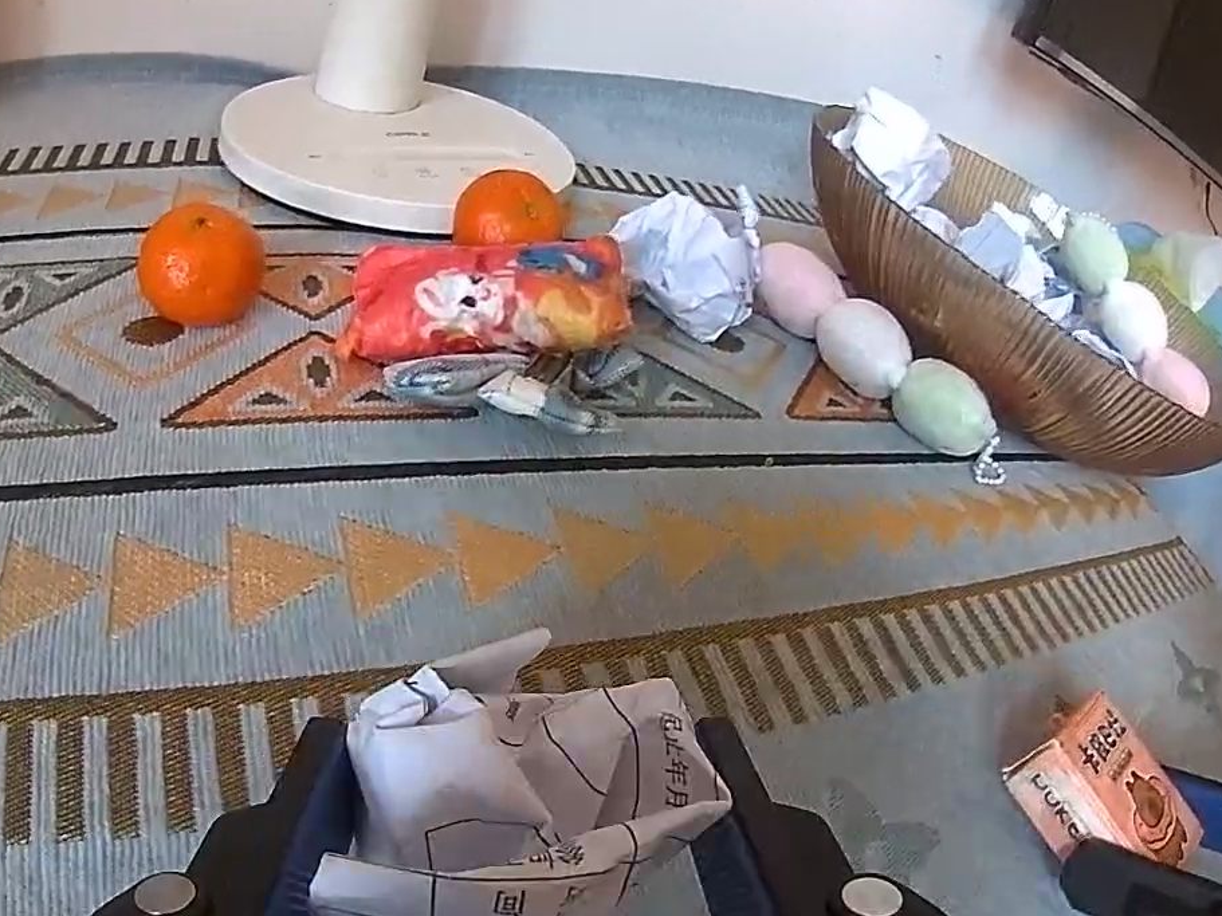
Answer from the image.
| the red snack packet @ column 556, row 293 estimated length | 3.1 inches. |
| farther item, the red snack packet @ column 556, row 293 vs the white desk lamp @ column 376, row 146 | The white desk lamp. |
